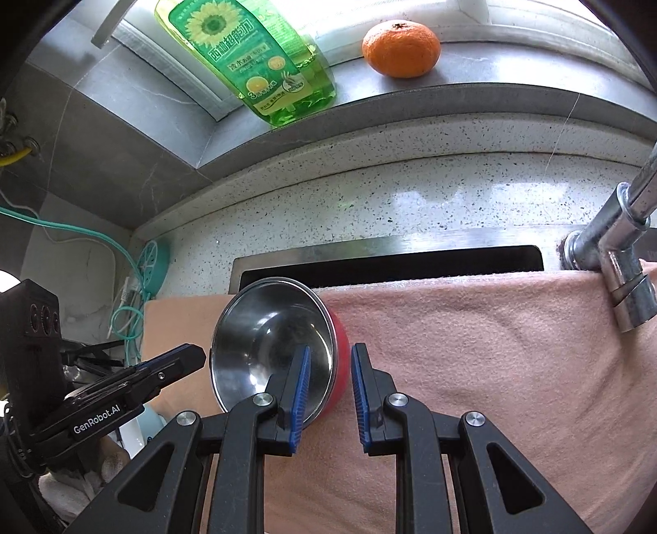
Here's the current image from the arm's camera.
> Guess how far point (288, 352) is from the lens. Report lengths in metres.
About 0.182 metres.
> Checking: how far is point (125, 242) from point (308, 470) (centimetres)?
It's about 62.5 centimetres.
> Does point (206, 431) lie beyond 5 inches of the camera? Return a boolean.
False
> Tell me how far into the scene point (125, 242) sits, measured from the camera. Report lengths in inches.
Roughly 18.4 inches.
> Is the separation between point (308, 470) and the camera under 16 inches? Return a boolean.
True
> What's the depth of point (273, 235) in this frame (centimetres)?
Depth: 30.8 centimetres.
